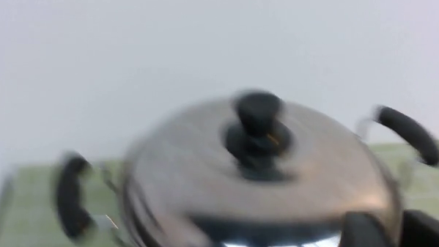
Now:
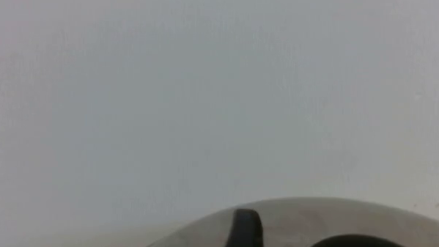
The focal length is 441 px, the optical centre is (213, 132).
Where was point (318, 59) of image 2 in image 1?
[273, 20]
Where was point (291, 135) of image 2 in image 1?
[256, 69]
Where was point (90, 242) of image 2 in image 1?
[124, 140]
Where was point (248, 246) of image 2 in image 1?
on the gripper
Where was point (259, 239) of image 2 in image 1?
on the gripper
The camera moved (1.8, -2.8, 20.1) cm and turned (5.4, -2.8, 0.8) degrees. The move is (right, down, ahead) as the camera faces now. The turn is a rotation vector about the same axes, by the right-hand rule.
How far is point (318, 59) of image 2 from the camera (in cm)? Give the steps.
Match in image 1: (273, 20)
Lens distortion: small
Corrected for the turn = (273, 20) rotated by (-5.4, 2.8, -0.8) degrees = (292, 62)
Parallax in x = 292 - 318 = -26 px
Pixels from centre = 292 - 213 = 79 px
Depth = (focal length * move right - pixels from centre * move ahead) / parallax = (441 * 1.8 - 79 * 20.1) / (-26) = (793.8 - 1587.9) / (-26) = -794.1 / (-26) = 30.5 cm
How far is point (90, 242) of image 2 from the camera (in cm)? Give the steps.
Match in image 1: (124, 140)
Lens distortion: small
Corrected for the turn = (124, 140) rotated by (-5.4, 2.8, -0.8) degrees = (146, 183)
Parallax in y = 183 - 242 = -59 px
Pixels from centre = 183 - 132 = 51 px
Depth = (focal length * move down - pixels from centre * move ahead) / parallax = (441 * (-2.8) - 51 * 20.1) / (-59) = (-1234.8 - 1025.1) / (-59) = -2259.9 / (-59) = 38.3 cm
